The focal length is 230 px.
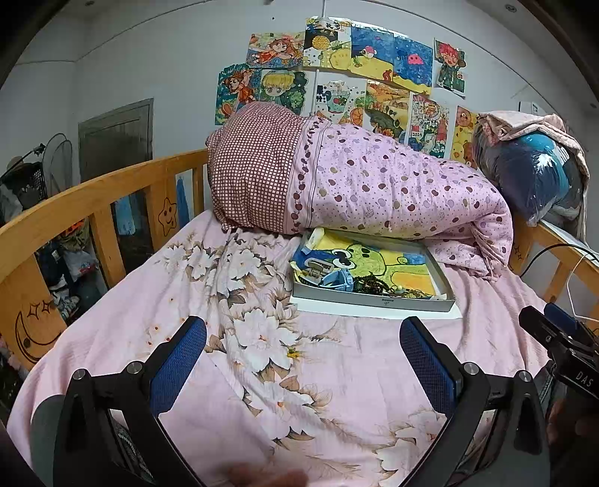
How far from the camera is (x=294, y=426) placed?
20.8 cm

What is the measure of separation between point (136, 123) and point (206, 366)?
1.582 metres

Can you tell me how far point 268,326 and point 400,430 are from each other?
255 millimetres

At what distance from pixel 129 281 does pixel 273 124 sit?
55.6cm

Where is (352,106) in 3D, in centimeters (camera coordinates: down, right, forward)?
(-77.1, 27.6, 101.7)

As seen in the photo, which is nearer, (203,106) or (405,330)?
(405,330)

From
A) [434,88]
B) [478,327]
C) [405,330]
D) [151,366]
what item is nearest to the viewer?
[151,366]

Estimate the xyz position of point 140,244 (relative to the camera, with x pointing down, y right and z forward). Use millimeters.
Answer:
(-64, -1211, 1435)

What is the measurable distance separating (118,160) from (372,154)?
5.358 feet

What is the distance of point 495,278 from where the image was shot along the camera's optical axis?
0.480 meters

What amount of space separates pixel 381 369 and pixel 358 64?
4.348 feet

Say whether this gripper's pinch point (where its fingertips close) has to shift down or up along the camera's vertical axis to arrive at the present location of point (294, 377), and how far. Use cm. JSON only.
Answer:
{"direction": "down", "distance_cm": 13.1}

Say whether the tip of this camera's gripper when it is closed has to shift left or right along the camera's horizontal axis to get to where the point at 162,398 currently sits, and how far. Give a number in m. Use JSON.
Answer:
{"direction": "left", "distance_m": 0.050}

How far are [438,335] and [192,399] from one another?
41.2cm

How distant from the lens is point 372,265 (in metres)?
0.547

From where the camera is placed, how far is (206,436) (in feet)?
0.579

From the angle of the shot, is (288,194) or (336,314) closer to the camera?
(336,314)

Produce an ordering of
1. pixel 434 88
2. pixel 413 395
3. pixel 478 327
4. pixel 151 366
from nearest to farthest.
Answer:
pixel 151 366 < pixel 413 395 < pixel 478 327 < pixel 434 88

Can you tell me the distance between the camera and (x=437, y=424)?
0.655 feet

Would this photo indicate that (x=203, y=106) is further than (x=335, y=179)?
Yes

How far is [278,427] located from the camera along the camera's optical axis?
0.206 meters

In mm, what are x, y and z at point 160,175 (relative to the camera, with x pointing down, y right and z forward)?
(-186, -336, 454)

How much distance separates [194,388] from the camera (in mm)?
231

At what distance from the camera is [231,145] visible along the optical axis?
0.579m

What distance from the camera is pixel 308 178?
21.36 inches

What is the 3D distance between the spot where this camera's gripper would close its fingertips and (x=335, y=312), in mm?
287

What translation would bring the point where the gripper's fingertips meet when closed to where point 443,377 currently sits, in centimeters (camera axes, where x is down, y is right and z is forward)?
(1.0, 5.2, -6.8)
